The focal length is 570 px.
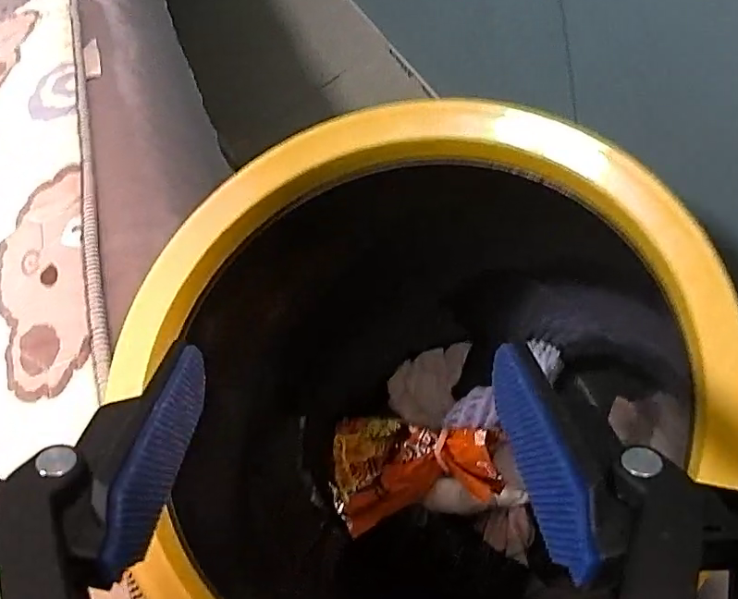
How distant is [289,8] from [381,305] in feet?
3.561

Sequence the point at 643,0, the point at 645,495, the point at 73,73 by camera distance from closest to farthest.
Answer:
the point at 645,495, the point at 643,0, the point at 73,73

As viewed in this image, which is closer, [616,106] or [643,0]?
[643,0]

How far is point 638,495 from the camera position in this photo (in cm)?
7.4

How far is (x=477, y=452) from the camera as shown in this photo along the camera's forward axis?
34.3 cm

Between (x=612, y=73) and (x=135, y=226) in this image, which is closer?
(x=612, y=73)

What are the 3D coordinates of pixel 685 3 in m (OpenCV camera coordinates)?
(0.151, -0.131, 0.209)

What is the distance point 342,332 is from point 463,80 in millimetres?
467

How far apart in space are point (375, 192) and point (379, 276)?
0.246ft

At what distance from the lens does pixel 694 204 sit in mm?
324

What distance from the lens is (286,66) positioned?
3.695 ft

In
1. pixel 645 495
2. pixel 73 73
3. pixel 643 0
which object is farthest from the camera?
pixel 73 73

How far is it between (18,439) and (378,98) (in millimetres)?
864

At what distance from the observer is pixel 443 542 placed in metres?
0.380

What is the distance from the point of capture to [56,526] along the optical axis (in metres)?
0.065

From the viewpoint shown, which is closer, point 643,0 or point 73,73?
point 643,0

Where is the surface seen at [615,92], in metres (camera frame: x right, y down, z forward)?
(0.168, -0.133, 0.340)

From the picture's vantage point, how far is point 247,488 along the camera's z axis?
312 mm

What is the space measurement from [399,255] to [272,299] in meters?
0.079

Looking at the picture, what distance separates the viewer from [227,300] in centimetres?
29.1

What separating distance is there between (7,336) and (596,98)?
17.96 inches

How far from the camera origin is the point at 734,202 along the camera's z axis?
0.899 ft

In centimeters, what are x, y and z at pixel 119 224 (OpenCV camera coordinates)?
(-19.0, -5.3, 40.3)
